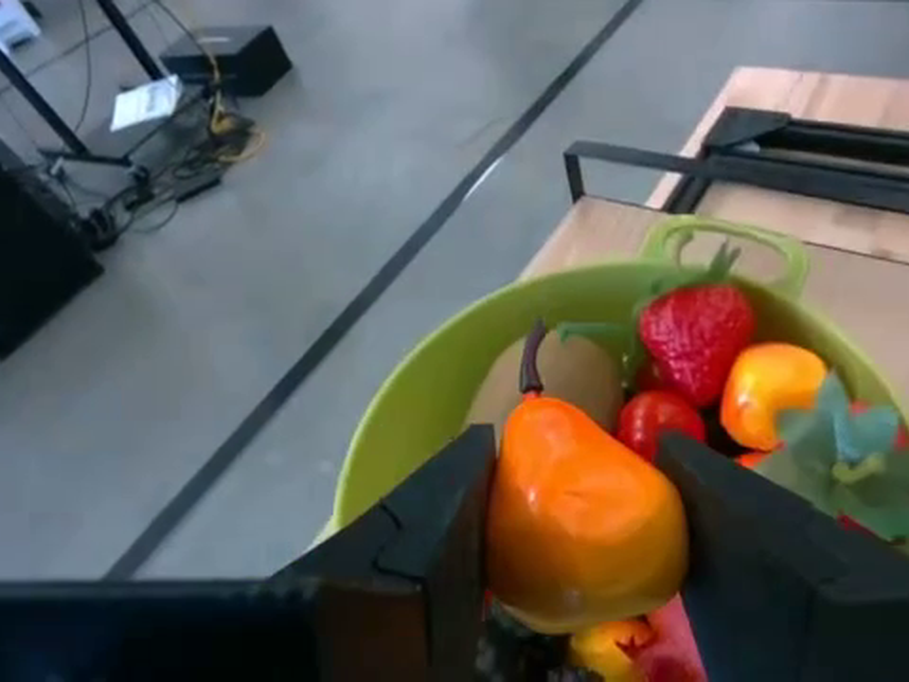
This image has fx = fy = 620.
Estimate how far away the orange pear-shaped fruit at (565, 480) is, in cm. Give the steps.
Real size ≈ 2.7 cm
Edge pixels: (497, 470), (681, 498)
Size in pixels = √((681 − 497)² + (498 − 470)²) = 186 px
Distance from the camera = focal length × real size ÷ size in pixels = 620 × 2.7 ÷ 186 = 9.0 cm
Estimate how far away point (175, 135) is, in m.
2.706
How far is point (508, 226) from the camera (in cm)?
195.0
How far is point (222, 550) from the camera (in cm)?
145.5
